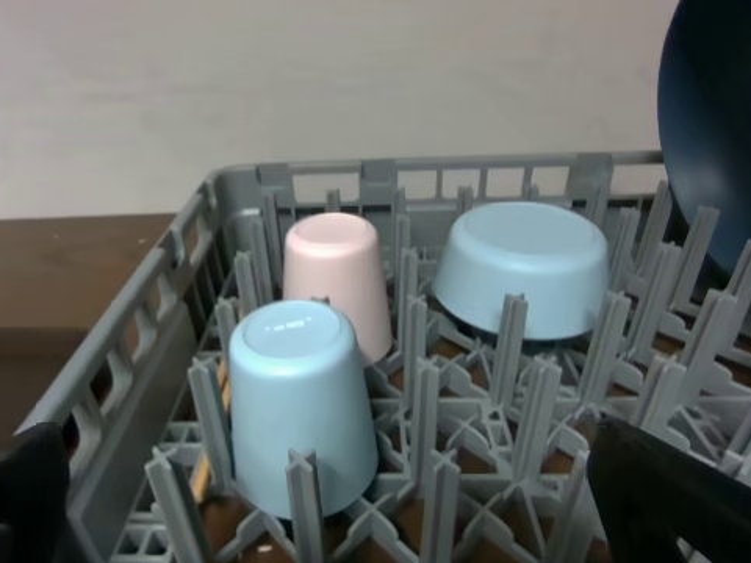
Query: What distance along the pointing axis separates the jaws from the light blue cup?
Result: About 9.8cm
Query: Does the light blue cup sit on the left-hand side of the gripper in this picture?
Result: Yes
